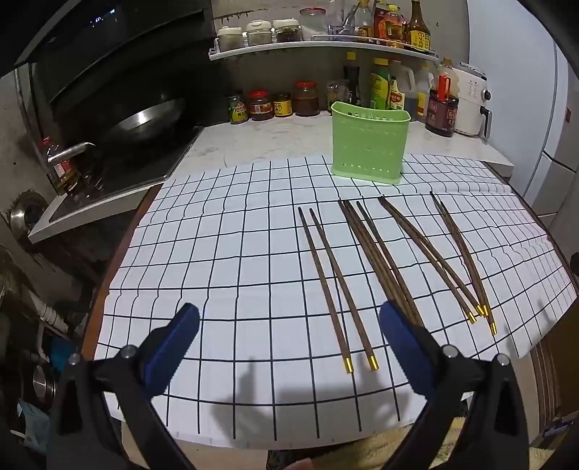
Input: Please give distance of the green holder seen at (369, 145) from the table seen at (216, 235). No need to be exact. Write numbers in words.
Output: Thirty centimetres.
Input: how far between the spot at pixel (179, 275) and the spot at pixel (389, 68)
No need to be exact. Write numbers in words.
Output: Ninety-two centimetres.
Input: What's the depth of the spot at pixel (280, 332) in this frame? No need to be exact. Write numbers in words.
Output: Twenty-three centimetres.
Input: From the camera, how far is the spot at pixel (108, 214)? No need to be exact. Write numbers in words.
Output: Fifty-three centimetres.
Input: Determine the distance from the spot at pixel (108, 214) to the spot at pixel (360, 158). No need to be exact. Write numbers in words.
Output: Seventy-two centimetres.
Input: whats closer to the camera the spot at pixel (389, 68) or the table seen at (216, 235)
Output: The table seen at (216, 235).
